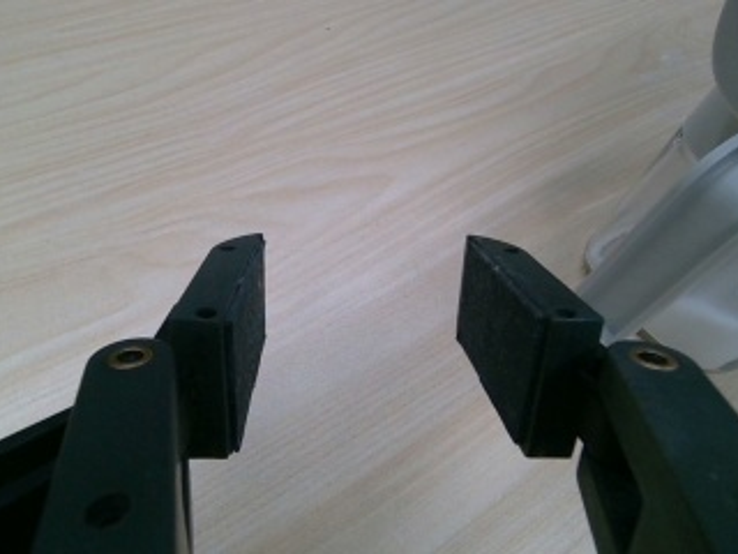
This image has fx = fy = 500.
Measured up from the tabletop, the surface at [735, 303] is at 4.0 centimetres.
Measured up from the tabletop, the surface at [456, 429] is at 0.0 centimetres.
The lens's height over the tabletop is 16.3 centimetres.
